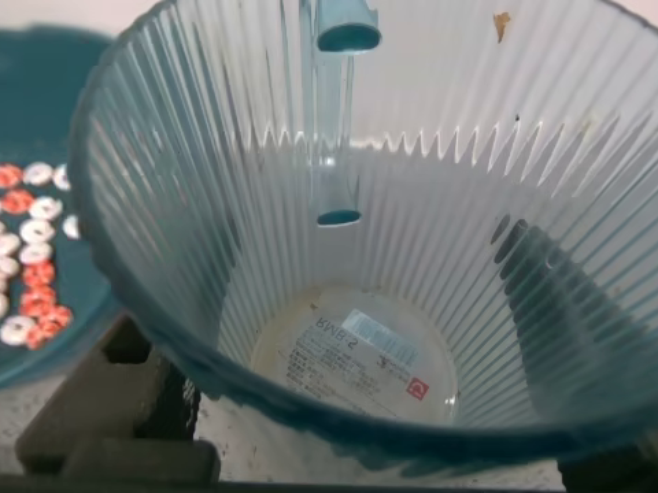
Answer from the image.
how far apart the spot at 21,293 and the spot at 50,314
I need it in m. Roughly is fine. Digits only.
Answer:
0.02
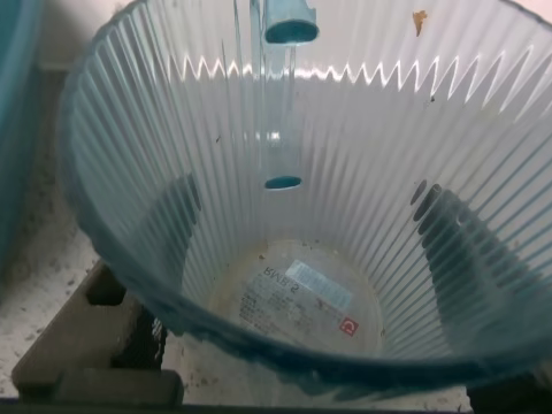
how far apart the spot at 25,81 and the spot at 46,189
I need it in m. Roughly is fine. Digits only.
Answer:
0.09
